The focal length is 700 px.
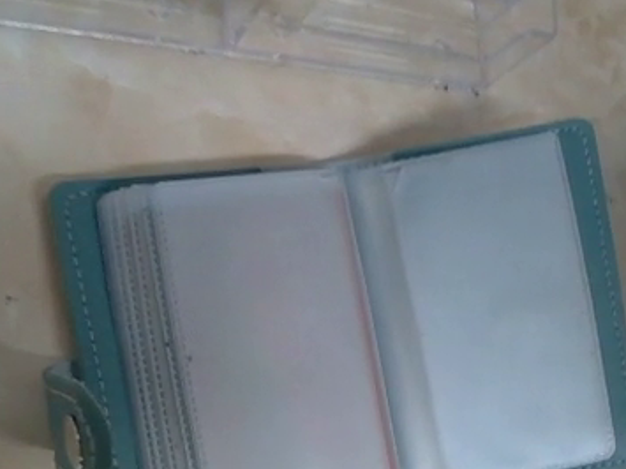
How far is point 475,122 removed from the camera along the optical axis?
24.2cm

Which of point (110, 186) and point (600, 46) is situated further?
point (600, 46)

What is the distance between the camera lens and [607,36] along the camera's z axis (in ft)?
0.96

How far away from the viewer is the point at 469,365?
0.20 m

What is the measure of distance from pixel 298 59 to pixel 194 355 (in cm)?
9.5

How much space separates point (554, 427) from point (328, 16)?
0.454 feet

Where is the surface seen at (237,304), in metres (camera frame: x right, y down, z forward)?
(-0.019, 0.017, 0.170)

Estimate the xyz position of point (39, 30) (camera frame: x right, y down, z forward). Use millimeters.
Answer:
(-66, -49, 168)

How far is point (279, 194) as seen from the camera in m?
0.18

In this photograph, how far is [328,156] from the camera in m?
0.21

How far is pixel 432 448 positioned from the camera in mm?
194

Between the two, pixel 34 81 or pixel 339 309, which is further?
pixel 339 309

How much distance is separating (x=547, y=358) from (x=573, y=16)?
0.480 ft

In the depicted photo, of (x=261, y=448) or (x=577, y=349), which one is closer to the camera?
(x=261, y=448)

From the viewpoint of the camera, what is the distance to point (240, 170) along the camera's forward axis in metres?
0.19

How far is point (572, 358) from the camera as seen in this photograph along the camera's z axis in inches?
8.03

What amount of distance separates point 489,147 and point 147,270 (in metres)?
0.11

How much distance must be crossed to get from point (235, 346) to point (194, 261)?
23 millimetres

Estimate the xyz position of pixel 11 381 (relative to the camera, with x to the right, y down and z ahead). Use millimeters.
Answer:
(-67, 33, 148)

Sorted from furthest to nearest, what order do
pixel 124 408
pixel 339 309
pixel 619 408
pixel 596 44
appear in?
pixel 596 44, pixel 619 408, pixel 339 309, pixel 124 408

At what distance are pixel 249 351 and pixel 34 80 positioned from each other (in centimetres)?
8.4

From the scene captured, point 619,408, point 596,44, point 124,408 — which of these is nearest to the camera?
point 124,408

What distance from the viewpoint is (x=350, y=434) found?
18.1 cm
